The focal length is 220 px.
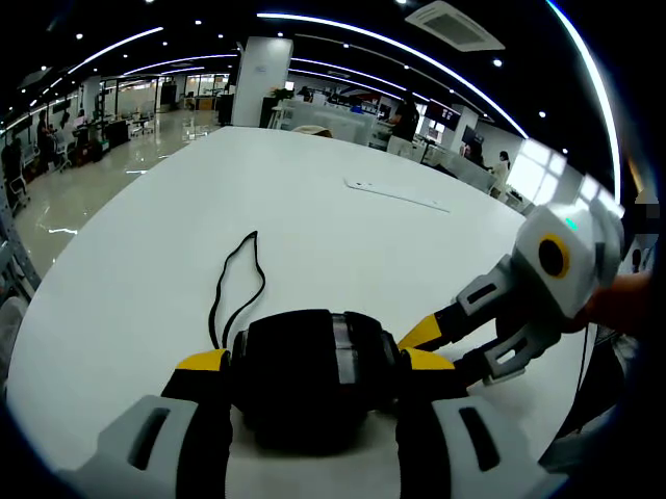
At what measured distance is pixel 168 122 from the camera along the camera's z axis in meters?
3.639

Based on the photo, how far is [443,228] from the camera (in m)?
0.415

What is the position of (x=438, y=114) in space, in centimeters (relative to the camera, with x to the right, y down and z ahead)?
(195.2, -236.0, 283.1)

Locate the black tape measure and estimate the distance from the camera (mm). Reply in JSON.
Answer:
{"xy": [312, 390], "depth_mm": 68}

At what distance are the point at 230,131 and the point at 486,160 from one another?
22.290 feet

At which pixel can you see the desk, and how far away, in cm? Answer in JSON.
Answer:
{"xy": [312, 208], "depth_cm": 33.6}

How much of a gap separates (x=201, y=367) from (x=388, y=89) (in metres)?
7.091

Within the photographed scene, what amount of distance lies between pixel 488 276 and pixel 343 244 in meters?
0.178

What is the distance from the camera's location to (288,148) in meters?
0.617

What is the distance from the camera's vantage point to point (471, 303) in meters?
0.135

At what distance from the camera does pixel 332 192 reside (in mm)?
402

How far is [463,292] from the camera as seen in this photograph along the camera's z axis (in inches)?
5.62

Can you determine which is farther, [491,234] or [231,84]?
[231,84]

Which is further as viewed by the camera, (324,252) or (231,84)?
(231,84)

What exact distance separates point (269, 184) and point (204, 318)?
10.95 inches

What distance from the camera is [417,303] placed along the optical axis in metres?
0.226

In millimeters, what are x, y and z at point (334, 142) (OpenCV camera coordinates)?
(45, -465, 846)

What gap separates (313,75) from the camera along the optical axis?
15.688ft

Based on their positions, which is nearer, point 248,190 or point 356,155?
point 248,190
